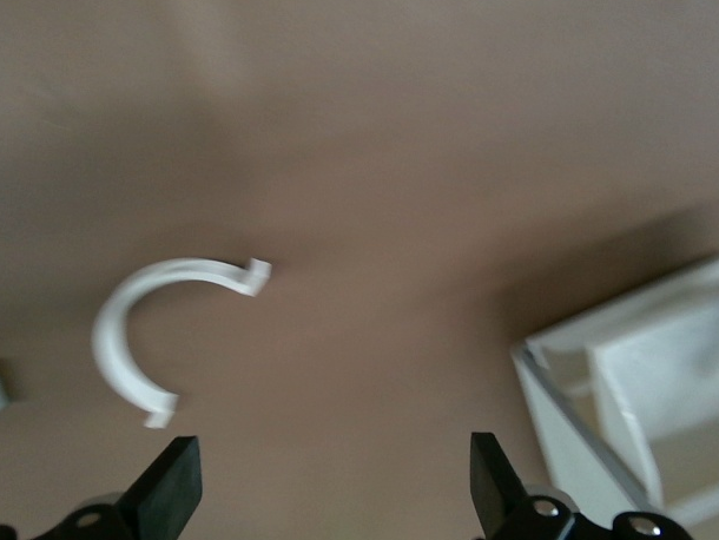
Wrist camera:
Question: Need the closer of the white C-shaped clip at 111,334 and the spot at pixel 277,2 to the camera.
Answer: The spot at pixel 277,2

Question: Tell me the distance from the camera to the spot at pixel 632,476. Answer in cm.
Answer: 35 centimetres

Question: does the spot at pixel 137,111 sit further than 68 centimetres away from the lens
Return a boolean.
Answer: False

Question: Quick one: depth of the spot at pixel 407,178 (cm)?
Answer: 40 centimetres

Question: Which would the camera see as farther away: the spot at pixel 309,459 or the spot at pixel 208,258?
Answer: The spot at pixel 309,459

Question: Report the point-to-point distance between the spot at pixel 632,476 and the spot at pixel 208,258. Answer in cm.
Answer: 39 centimetres

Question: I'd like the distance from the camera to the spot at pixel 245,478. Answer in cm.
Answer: 52 centimetres

